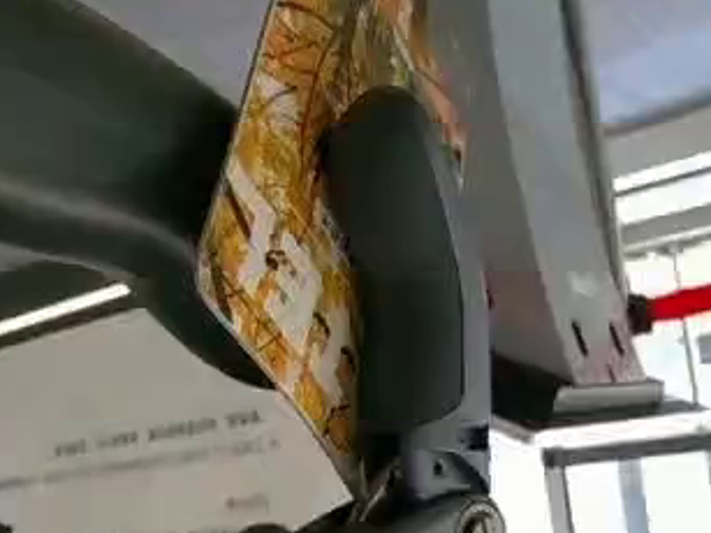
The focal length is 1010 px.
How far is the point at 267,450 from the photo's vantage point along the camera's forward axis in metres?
3.199

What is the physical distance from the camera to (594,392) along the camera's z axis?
1.186m

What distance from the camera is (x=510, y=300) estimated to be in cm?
123.8

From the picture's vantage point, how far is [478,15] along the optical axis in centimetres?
133.4

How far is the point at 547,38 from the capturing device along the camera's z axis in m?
1.453

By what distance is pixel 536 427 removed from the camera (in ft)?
3.518

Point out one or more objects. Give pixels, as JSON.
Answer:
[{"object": "card", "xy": [316, 172]}]

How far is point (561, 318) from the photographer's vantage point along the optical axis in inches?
47.80

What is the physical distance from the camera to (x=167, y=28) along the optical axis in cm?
241.6
